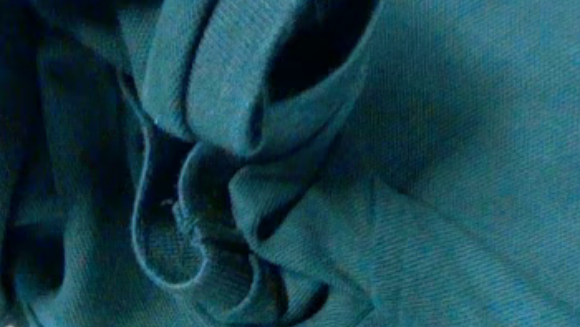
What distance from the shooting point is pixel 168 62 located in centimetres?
9.4

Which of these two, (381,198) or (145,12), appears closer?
(145,12)

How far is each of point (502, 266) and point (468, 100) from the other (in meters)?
0.039

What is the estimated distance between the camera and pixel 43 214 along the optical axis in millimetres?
132

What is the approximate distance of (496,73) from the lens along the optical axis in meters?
0.123

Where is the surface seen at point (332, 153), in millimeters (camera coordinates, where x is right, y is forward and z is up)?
(11, 131, 2)

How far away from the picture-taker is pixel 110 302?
139mm

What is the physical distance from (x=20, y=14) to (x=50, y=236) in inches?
2.19

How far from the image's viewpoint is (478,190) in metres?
0.124

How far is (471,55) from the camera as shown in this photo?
0.409ft

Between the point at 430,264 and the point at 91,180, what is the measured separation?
83 millimetres

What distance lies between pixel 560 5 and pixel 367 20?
59mm

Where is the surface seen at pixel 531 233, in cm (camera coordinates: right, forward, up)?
(5.6, 12.0, -1.6)

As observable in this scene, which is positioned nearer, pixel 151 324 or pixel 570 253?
pixel 570 253

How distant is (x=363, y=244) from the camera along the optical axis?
12.5cm

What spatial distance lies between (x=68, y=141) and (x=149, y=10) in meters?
0.046

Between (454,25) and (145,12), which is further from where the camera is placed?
(454,25)

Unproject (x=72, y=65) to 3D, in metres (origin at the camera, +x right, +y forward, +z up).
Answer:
(-0.049, 0.124, 0.022)

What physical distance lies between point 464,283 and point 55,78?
10.4 centimetres

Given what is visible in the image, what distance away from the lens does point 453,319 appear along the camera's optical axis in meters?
0.120

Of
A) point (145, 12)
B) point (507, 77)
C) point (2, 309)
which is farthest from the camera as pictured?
point (2, 309)

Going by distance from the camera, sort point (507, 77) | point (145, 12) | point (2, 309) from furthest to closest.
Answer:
point (2, 309) → point (507, 77) → point (145, 12)

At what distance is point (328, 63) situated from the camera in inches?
3.75
